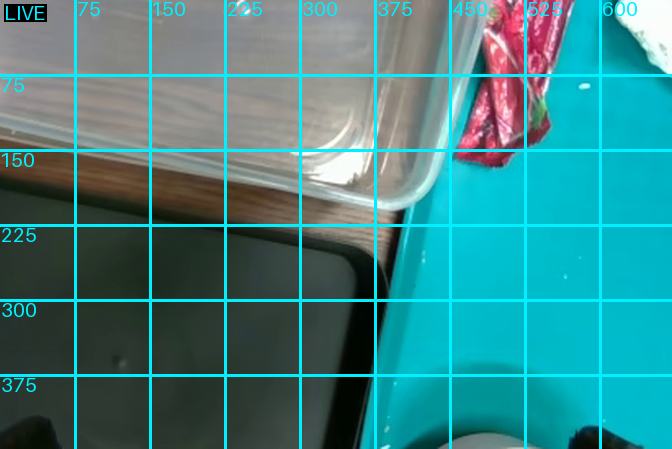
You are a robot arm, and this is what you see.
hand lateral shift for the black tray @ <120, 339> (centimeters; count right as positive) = -11.1
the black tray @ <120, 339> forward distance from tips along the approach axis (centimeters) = 18.1
